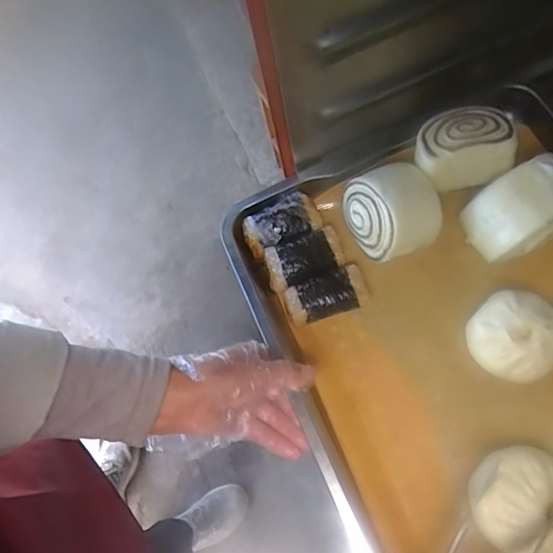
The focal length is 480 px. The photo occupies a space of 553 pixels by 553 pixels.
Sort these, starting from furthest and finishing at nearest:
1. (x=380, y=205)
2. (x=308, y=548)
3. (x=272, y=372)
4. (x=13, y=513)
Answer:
(x=308, y=548), (x=13, y=513), (x=380, y=205), (x=272, y=372)

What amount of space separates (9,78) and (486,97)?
144.7 centimetres

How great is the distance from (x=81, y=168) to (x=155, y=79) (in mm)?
338

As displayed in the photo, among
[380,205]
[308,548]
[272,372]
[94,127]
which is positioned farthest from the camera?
[94,127]

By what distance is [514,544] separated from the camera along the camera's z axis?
0.405 meters

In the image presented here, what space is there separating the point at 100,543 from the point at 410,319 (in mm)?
547

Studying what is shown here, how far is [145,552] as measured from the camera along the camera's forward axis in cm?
77.7

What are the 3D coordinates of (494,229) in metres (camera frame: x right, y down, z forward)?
(0.214, -0.047, 0.476)

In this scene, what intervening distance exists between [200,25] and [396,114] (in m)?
1.217

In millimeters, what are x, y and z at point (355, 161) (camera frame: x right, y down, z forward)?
(85, -125, 524)

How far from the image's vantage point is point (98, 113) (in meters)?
1.381

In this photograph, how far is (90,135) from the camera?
1.387 meters

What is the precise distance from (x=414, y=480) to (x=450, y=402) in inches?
3.25

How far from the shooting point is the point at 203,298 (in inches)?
49.43

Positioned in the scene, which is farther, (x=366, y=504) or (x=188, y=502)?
(x=188, y=502)

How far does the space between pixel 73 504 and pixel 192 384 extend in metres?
0.417

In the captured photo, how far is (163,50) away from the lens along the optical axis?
1.467m

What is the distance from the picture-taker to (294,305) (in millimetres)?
505

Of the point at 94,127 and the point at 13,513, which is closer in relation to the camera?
the point at 13,513

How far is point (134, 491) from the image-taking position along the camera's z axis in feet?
3.739

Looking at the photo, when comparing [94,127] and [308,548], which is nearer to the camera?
[308,548]

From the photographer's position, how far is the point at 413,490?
45.3 centimetres

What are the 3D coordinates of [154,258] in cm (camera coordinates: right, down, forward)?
(-32.0, -4.7, 127.1)
